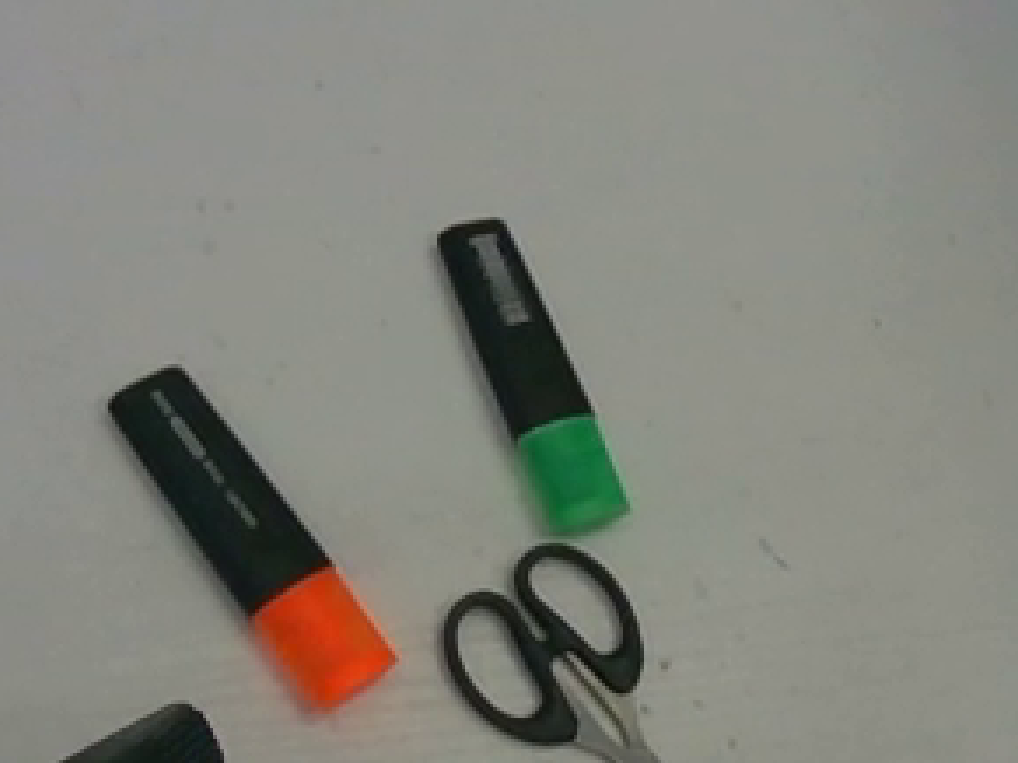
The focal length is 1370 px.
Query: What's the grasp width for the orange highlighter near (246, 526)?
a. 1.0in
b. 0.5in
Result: a
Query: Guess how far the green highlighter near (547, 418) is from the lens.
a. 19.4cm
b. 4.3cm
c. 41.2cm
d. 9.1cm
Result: c
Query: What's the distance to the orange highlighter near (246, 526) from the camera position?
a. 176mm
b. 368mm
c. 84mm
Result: b
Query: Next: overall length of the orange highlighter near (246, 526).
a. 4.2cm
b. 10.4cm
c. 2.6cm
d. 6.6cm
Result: b
